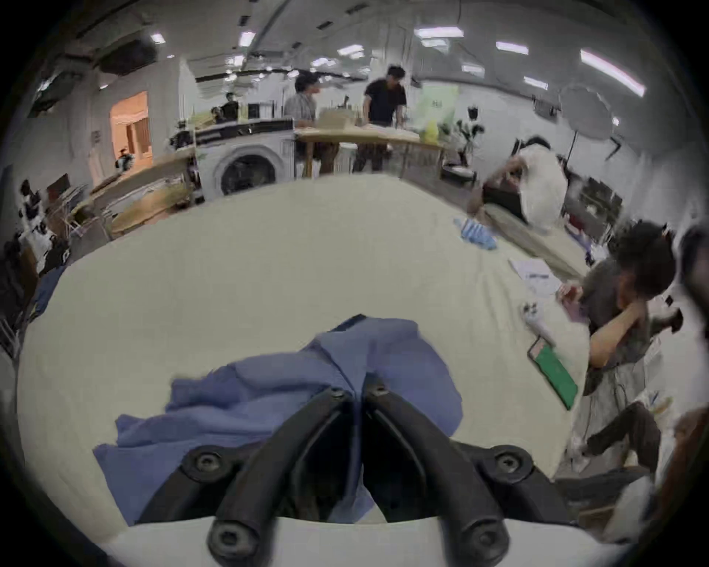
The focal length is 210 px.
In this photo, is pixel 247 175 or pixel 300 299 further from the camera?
pixel 247 175

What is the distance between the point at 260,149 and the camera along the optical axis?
96.8 cm

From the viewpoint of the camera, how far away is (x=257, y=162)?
40.69 inches

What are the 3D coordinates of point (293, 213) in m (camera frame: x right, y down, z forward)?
(-0.180, -0.205, 0.572)

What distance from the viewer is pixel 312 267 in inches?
16.04

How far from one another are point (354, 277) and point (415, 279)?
4.89 inches

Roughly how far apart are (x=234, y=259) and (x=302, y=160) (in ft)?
3.687

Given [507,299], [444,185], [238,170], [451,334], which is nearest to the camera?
[451,334]

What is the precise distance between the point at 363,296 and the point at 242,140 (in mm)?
1141

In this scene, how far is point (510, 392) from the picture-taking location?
0.800 feet

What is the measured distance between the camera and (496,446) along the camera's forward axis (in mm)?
185

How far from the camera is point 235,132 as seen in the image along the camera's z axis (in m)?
0.815

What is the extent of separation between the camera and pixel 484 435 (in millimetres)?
200

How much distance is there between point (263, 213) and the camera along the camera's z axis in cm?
56.5

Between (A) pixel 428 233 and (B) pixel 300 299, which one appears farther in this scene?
(A) pixel 428 233

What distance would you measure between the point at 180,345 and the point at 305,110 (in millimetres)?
2076

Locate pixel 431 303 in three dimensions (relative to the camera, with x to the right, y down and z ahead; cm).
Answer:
(14.0, 3.5, 36.7)

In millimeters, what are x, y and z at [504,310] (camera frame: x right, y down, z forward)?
(318, 55, 374)

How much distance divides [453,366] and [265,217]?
1.902 feet

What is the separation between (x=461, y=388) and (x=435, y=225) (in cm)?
49.3

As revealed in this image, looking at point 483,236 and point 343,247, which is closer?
point 343,247

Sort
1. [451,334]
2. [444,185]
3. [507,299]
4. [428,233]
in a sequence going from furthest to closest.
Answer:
1. [444,185]
2. [428,233]
3. [507,299]
4. [451,334]

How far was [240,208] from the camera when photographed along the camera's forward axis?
0.592 meters
